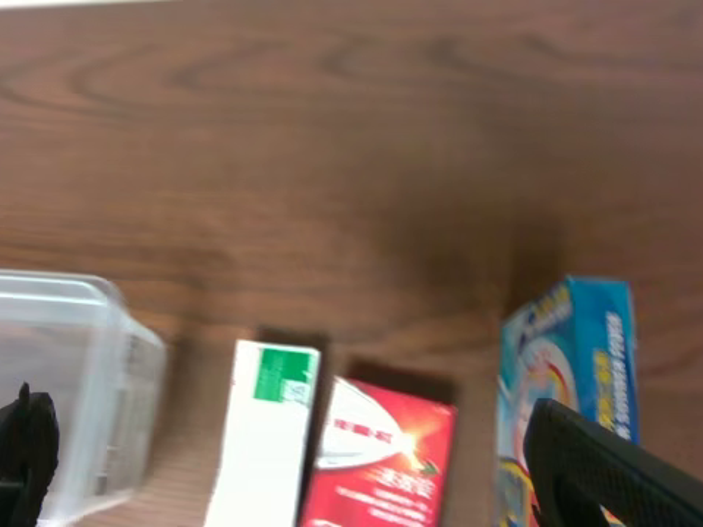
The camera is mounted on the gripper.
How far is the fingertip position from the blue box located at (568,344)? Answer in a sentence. The gap between the jaw tips and the blue box located at (568,344) is about 0.171 m.
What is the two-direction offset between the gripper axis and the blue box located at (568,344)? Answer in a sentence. The sideways and vertical offset from the gripper's axis to the blue box located at (568,344) is 0.124 m right and 0.051 m down.
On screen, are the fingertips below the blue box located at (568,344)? Yes.
